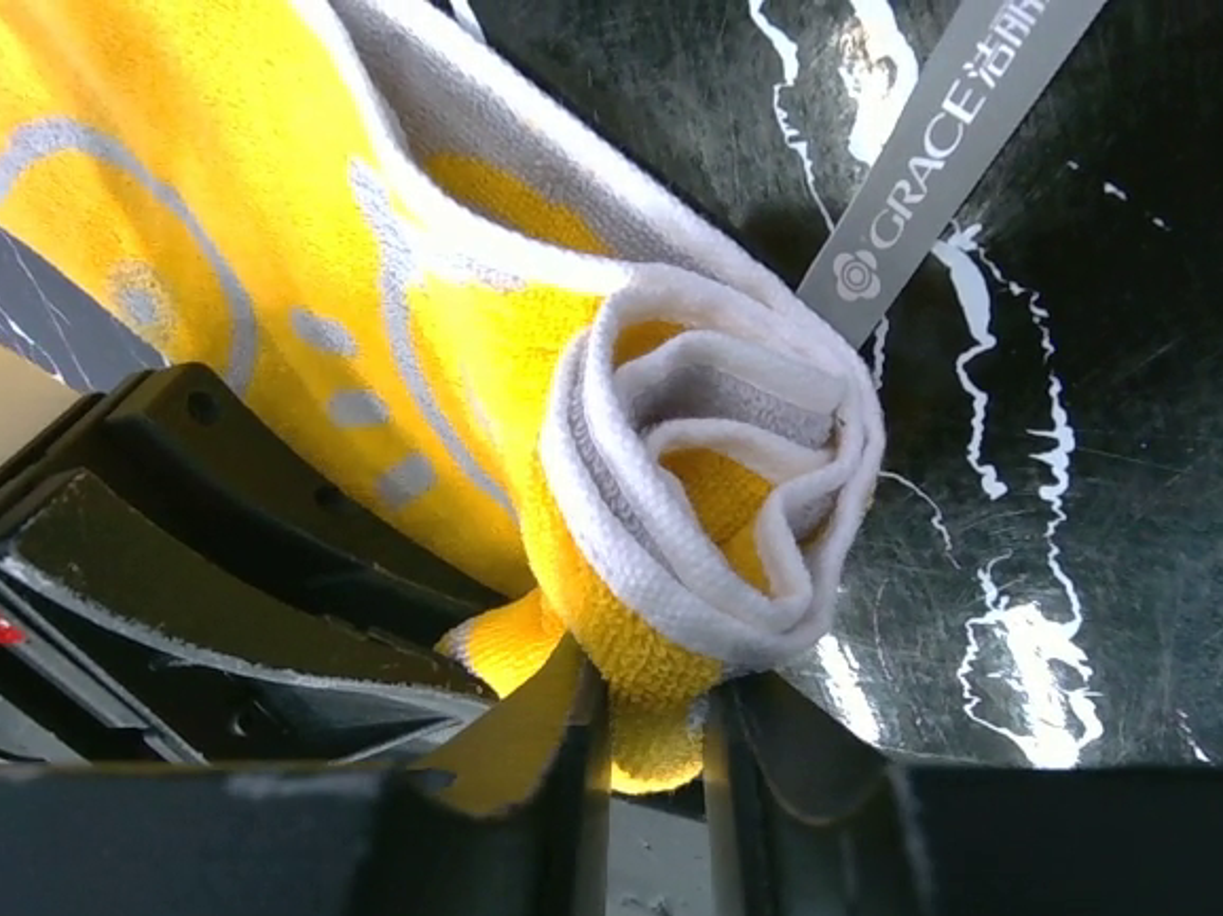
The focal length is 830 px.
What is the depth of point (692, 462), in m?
0.12
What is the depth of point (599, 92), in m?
0.12
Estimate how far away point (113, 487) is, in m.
0.16
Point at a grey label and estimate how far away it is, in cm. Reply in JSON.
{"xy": [1001, 51], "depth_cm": 9.2}
